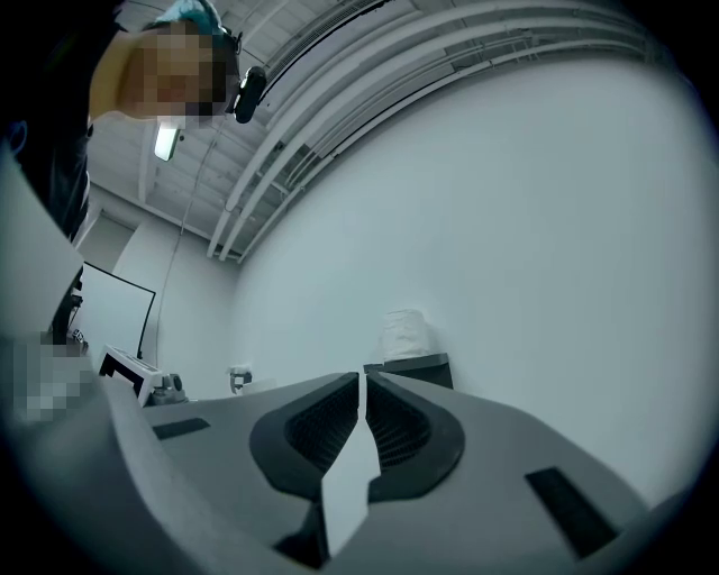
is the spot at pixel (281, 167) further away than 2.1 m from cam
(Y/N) N
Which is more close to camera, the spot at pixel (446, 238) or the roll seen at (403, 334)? The roll seen at (403, 334) is nearer the lens.
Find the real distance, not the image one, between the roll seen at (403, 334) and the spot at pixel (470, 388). Somewhere around 0.188 m.
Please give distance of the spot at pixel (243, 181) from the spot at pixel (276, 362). My estimate is 1.450 m.
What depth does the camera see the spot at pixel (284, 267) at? The depth is 1.034 m.
